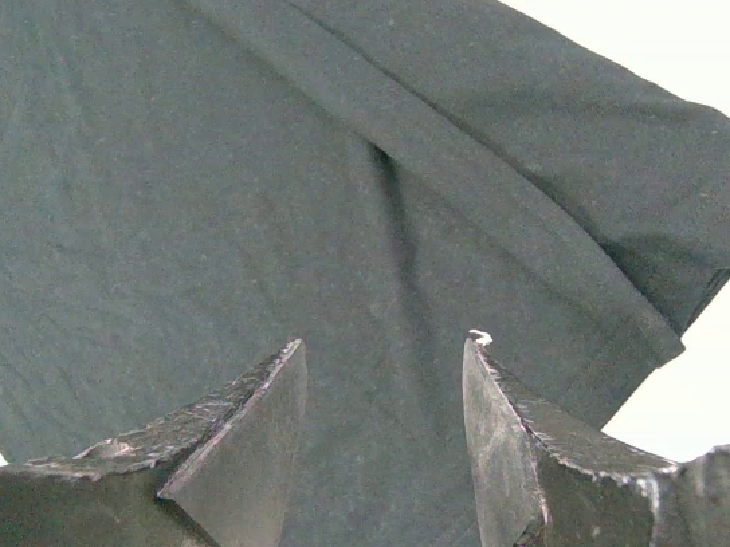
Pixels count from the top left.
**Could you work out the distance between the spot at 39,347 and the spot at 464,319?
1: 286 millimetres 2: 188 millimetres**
1: 286 millimetres

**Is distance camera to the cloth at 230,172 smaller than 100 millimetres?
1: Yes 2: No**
2: No

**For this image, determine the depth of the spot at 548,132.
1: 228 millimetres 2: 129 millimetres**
1: 228 millimetres

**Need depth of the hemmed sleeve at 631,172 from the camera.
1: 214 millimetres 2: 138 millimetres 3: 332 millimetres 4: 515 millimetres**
1: 214 millimetres

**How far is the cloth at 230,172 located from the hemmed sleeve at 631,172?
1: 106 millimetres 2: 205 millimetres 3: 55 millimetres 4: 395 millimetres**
2: 205 millimetres

